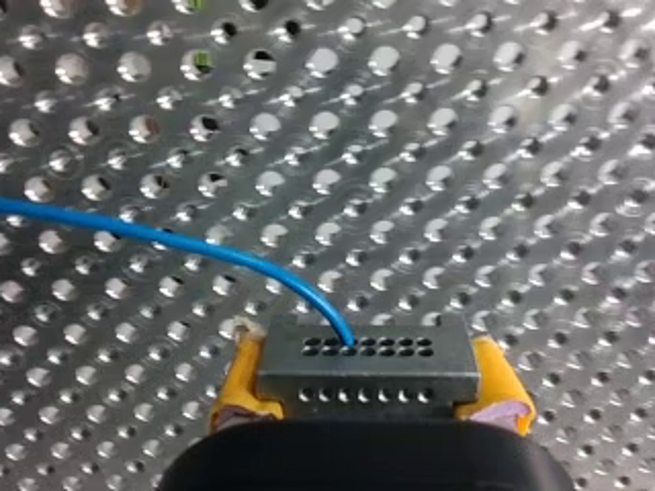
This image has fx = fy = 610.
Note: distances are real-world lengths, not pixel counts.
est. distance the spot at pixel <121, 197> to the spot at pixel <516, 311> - 153 mm
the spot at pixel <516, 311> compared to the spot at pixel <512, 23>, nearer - the spot at pixel <512, 23>
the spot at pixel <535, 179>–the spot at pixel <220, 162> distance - 110 mm
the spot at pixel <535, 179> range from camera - 214 mm
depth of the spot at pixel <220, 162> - 216 mm
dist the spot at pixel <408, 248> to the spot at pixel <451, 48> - 72 mm
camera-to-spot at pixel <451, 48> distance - 197 mm
